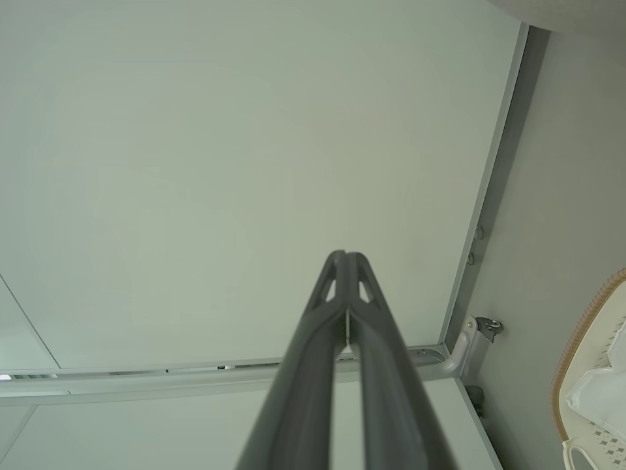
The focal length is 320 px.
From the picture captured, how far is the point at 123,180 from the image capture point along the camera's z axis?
687 millimetres

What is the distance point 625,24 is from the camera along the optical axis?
229 millimetres

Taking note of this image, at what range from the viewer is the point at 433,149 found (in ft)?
2.21

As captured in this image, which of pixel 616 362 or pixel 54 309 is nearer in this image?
pixel 616 362

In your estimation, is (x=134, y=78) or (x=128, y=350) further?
(x=128, y=350)

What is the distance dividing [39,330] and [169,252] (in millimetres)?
462

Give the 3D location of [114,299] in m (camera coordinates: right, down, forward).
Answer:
(-0.501, 0.163, 0.839)

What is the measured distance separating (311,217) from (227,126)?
26.4 cm

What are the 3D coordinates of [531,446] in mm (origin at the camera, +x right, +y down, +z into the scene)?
(488, 475, 668)

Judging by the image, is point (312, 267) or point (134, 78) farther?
point (312, 267)

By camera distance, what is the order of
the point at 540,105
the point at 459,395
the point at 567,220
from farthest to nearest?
the point at 459,395 → the point at 540,105 → the point at 567,220

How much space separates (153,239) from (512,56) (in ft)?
2.79

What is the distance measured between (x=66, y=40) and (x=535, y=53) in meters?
0.89

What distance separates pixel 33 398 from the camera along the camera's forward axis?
87.6 centimetres

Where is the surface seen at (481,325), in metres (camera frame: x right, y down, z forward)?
(0.423, 0.227, 0.771)

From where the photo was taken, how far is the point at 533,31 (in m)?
0.62

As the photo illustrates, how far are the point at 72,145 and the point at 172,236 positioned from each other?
25.7 centimetres

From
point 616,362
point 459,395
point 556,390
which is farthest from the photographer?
point 459,395

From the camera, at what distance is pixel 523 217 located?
26.91 inches

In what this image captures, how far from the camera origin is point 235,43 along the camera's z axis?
57.5 centimetres

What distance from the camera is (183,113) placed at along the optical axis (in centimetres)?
63.0

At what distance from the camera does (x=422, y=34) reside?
56.6 centimetres

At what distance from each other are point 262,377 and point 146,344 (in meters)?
0.34
